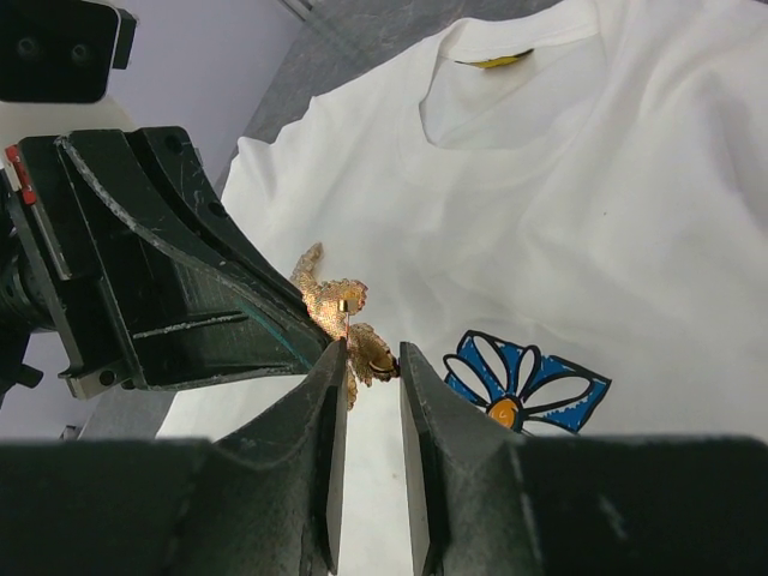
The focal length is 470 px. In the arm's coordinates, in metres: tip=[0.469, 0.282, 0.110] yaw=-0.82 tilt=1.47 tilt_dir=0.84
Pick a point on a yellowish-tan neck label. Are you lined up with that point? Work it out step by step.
Yellowish-tan neck label: at (497, 61)
Going straight down, the gripper lands at: (380, 357)
Offset right in the image ≈ 0.036 m
Offset up in the image ≈ 0.221 m
Image right, in the arm's axes = (cos(yaw), sin(yaw)) = (cos(-0.82), sin(-0.82)) = (0.682, -0.731)
Image up, in the arm's axes = (-sin(yaw), cos(yaw)) = (0.731, 0.682)
Move = offset right × image right + offset up × image up = 0.036 × (0.682, -0.731) + 0.221 × (0.731, 0.682) = (0.186, 0.124) m
Target = tip + move = (0.469, 0.282) + (0.186, 0.124) = (0.655, 0.406) m
Distance to move = √(0.186² + 0.124²) = 0.224 m
Lined up (within 0.02 m)? 0.224 ≥ 0.02, so no
